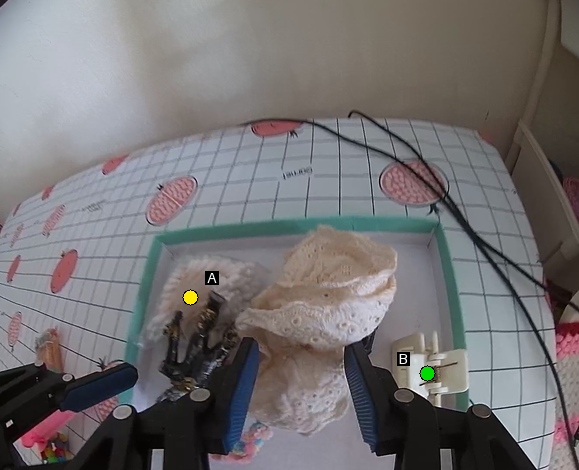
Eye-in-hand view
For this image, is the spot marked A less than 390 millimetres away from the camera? yes
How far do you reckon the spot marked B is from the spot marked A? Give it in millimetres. roughly 156 millimetres
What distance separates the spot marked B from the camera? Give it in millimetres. roughly 108 millimetres
